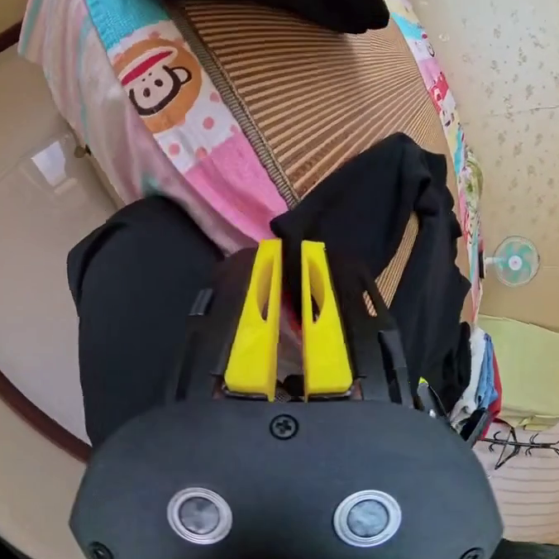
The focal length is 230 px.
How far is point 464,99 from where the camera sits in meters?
0.868

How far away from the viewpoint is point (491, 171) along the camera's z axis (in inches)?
42.08

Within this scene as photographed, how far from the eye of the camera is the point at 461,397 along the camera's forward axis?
0.644m

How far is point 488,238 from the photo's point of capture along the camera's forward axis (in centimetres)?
140.5

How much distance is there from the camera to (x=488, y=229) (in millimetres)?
1360

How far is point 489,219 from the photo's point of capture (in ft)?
4.267

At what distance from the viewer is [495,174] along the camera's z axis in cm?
106.2
